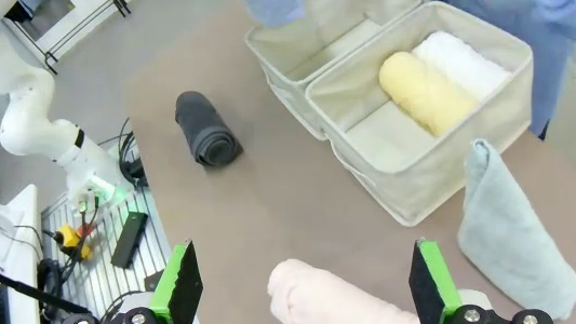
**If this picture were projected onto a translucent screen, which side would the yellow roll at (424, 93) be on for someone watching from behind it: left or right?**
Left

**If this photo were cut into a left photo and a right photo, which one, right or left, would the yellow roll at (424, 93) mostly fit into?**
Right

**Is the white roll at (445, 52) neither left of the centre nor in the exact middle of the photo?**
Yes

